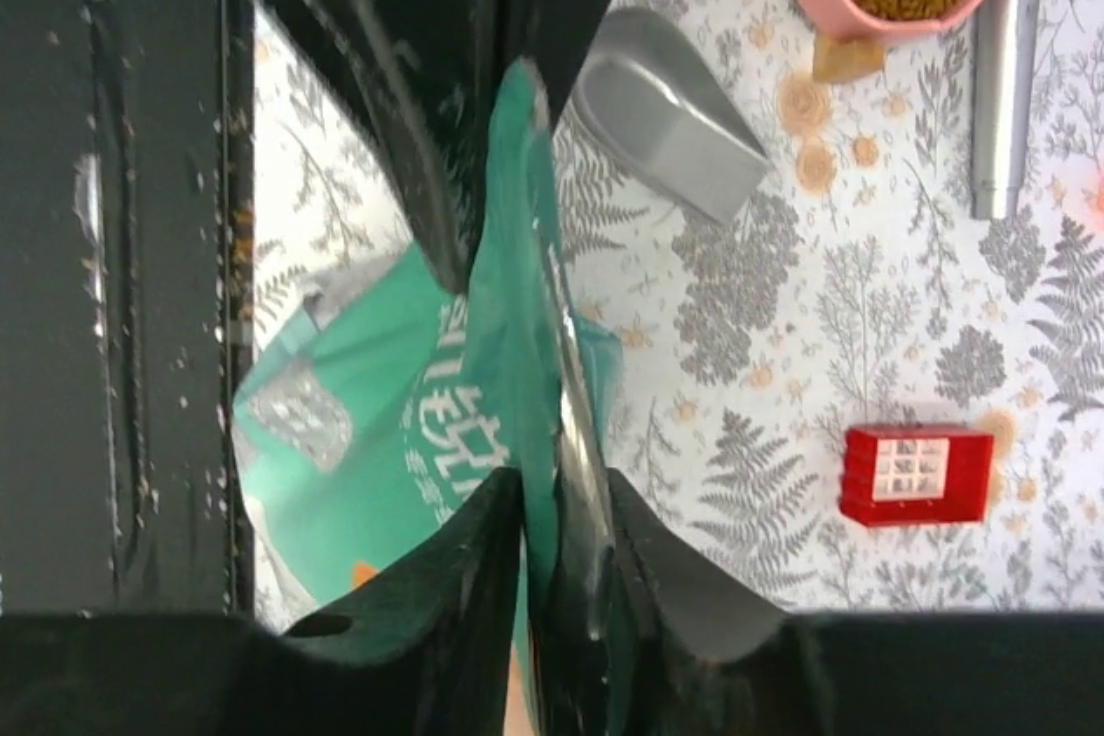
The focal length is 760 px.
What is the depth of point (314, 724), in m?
0.035
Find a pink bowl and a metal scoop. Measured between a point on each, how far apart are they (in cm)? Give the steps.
Pink bowl: pixel (838, 16), depth ≈ 44.2 cm
Metal scoop: pixel (653, 105), depth ≈ 45.7 cm
Offset across the image ≈ 11.8 cm
Depth offset = 45.7 − 44.2 = 1.5 cm
Distance = √(offset across the image² + depth offset²) = √(11.8² + 1.5²) = 11.9 cm
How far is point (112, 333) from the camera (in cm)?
40.9
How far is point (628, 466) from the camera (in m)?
0.498
